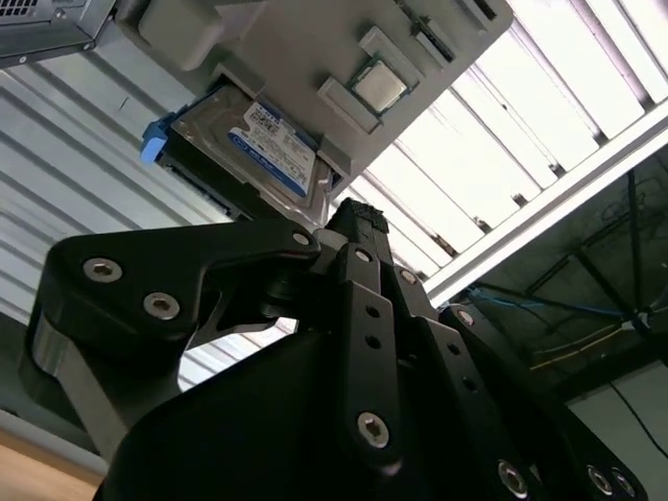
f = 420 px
In this photo, does the chip at (376, 85) lie less than 18cm from the point the shot was taken from? (Y/N)
N

How far is the spot at pixel (654, 419) from me, looking through this camera? Give it in centimeters. A rough figure will do. Leave out the unit.
145

Between the spot at pixel (600, 359) and the spot at pixel (326, 67), which is at greater depth?
spot at pixel (600, 359)

What's the extra depth of the spot at pixel (100, 222) beyond the spot at pixel (268, 455)? Give it in centimeters. A rough figure will do. Leave out the unit.
35

Tell me the distance from the camera to the spot at pixel (591, 38). Give it in centimeters. A rough figure will do. Leave out the unit.
31

What's the distance from my viewpoint to the spot at pixel (337, 31)? Give it in centimeters. A rough figure will do. Leave out the unit.
31

